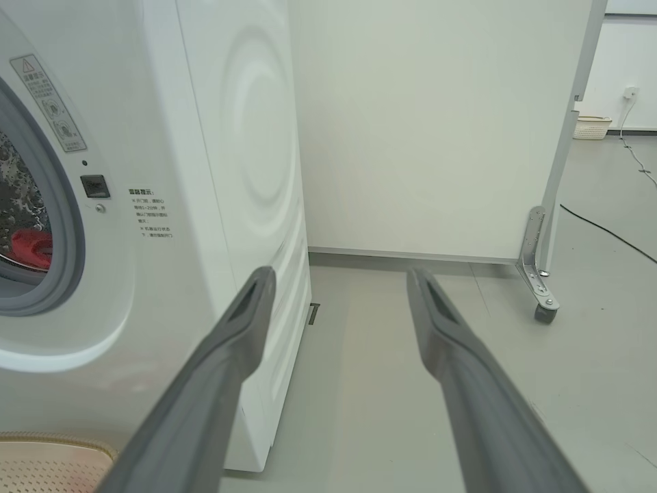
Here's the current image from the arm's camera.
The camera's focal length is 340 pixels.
Measured in 3D, the distance from the white panel @ x=437, y=137 to the caster @ x=543, y=311 is 45.9 cm.
The scene depth at the caster @ x=543, y=311 is 75.0 cm.
In camera coordinates, the white panel @ x=437, y=137 has a depth of 74.8 cm.
The range from the camera to the spot at x=107, y=326 is 36.5 cm.
The distance of the spot at x=161, y=51 from the spot at x=629, y=43 is about 322.1 cm.
Checking the spot at x=226, y=344 against the spot at x=161, y=51, the one with less depth is the spot at x=226, y=344.
The estimated depth of the spot at x=565, y=368 from the camera is 65.1 cm.
